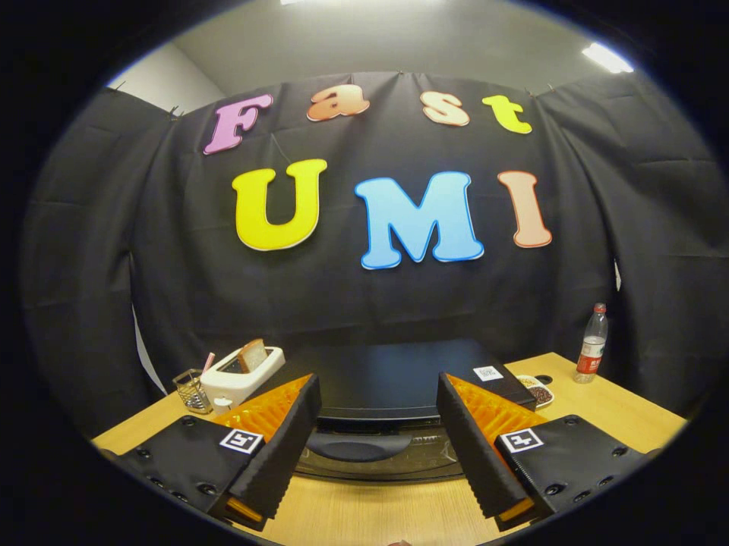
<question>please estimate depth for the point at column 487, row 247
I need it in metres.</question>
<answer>0.654 m</answer>
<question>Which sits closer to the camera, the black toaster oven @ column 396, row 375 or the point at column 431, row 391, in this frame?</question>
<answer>the point at column 431, row 391</answer>
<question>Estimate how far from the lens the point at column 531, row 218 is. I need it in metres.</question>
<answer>0.651 m</answer>
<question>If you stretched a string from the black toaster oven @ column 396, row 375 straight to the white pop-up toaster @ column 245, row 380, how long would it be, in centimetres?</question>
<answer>23.4 cm</answer>
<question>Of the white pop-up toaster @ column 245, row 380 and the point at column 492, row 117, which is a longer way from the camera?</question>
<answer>the point at column 492, row 117</answer>
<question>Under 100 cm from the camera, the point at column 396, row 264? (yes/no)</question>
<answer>yes</answer>
